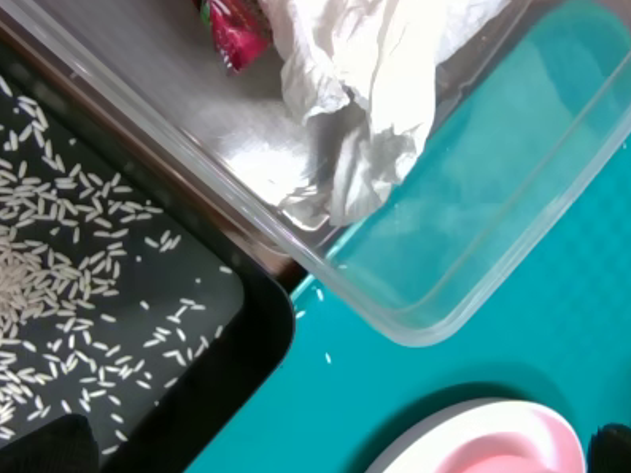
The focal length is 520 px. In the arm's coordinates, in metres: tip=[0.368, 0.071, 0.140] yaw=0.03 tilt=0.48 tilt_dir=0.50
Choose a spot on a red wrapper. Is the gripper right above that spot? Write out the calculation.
Red wrapper: pixel (224, 15)
Going straight down, the gripper lands at: (201, 262)
Offset right in the picture ~ 0.006 m
Offset up in the picture ~ 0.093 m
Picture right, in the arm's axes = (cos(yaw), sin(yaw)) = (cos(0.03), sin(0.03)) = (1.000, 0.030)
Picture up, in the arm's axes = (-sin(yaw), cos(yaw)) = (-0.030, 1.000)
Move = offset right * picture right + offset up * picture up = 0.006 * (1.000, 0.030) + 0.093 * (-0.030, 1.000) = (0.003, 0.093) m
Goal = tip + move = (0.368, 0.071) + (0.003, 0.093) = (0.371, 0.164) m
Distance to move = sqrt(0.003**2 + 0.093**2) = 0.093 m
Lined up (within 0.02 m)? 0.093 >= 0.02, so no
